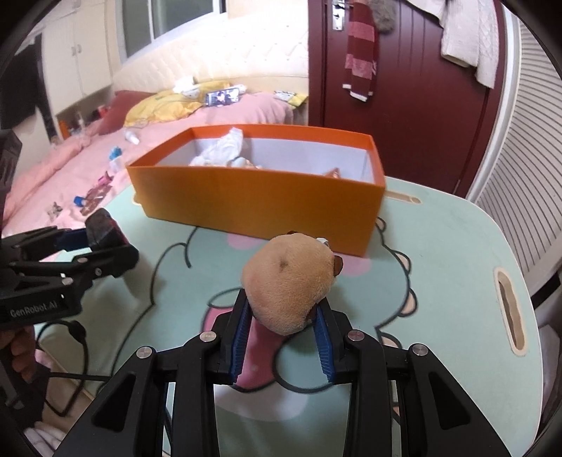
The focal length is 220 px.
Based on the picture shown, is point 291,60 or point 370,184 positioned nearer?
point 370,184

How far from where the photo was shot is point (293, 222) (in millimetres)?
166

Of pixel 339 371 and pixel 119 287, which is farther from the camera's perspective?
pixel 119 287

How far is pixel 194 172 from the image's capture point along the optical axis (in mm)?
155

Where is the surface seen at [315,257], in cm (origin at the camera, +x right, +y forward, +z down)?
(1.7, 10.3, 0.9)

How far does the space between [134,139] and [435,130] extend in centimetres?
117.1

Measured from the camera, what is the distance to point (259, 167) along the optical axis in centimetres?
27.3

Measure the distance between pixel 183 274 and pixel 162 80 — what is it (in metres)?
1.500

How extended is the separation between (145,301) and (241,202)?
112 mm

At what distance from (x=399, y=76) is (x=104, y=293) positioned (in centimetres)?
97.8

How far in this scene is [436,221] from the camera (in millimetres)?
206

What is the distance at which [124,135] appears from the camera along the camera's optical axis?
2.233 ft

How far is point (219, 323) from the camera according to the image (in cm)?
8.7

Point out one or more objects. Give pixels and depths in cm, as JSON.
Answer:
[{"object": "tan plush animal", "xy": [289, 281], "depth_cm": 9.8}, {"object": "orange box", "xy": [260, 204], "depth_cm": 16.1}, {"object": "mint-green table", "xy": [438, 246], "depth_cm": 17.9}]

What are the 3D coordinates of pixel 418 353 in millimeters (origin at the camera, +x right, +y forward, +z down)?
(51, 60, 42)

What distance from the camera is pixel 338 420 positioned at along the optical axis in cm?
8.6

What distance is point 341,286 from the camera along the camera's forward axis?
0.154 metres

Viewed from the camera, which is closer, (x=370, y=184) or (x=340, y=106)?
(x=370, y=184)
